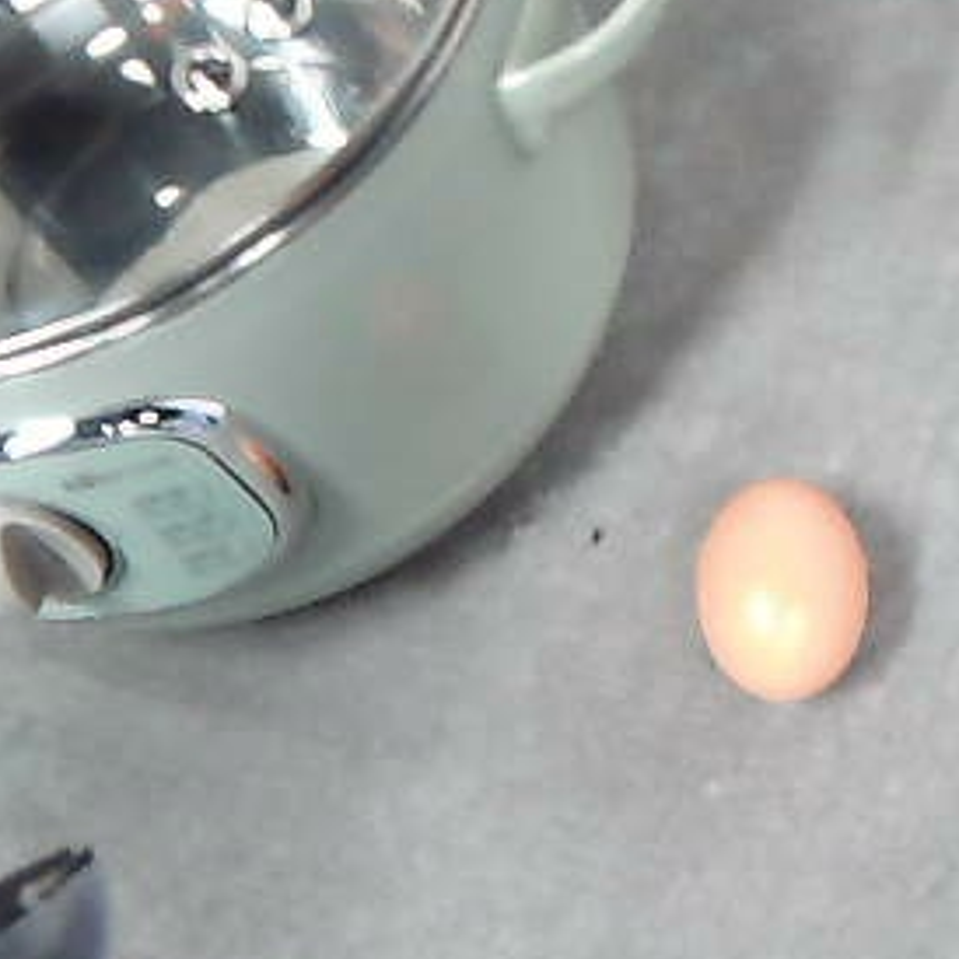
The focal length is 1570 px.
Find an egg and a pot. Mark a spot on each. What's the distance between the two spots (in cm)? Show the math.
Egg: at (782, 575), depth ≈ 37.7 cm
Pot: at (113, 145), depth ≈ 46.9 cm
Gap in the image plane ≈ 23.1 cm
Depth gap = 46.9 − 37.7 = 9.2 cm
Total distance = √(gap in the image plane² + depth gap²) = √(23.1² + 9.2²) = 24.9 cm
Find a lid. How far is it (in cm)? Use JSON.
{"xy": [29, 40], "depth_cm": 44.6}
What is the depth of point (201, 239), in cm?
49.2
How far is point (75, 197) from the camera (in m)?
0.469
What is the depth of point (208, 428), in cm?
34.3
